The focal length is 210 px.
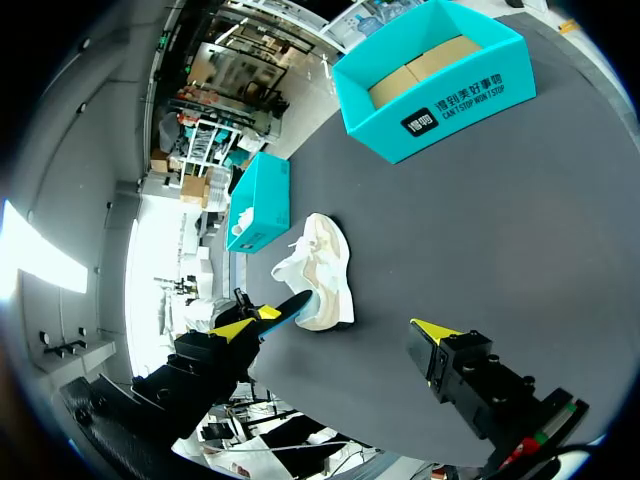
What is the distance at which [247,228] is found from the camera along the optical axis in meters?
0.67

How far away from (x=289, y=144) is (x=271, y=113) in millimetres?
1019

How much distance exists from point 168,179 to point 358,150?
5425 millimetres

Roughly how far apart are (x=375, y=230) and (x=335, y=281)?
13.9cm

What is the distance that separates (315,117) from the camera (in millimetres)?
2288

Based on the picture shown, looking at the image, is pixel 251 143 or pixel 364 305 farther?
pixel 251 143

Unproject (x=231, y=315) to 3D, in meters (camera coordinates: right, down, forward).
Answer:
(-0.219, 0.148, 0.394)

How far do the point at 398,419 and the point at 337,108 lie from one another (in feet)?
8.27

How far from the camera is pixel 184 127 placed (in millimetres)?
2389

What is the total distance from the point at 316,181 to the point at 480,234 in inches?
19.37

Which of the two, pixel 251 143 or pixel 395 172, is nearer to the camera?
pixel 395 172

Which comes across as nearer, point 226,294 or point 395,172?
point 395,172

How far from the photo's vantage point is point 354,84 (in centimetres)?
44.1

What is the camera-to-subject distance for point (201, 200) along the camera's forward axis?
2.51m

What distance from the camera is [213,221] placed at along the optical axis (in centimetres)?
310.9

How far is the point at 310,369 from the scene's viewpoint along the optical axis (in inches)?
21.66

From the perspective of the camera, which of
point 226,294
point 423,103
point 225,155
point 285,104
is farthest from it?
point 225,155

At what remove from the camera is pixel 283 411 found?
63.43 inches

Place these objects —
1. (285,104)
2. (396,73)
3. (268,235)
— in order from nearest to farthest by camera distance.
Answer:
(396,73), (268,235), (285,104)

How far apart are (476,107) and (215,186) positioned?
314.0 cm

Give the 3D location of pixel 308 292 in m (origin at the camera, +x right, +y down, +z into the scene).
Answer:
(-0.053, 0.096, 0.429)

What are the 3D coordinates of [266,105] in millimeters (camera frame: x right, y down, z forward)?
(-1196, -2497, 2979)

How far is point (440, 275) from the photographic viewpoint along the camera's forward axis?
0.32 meters
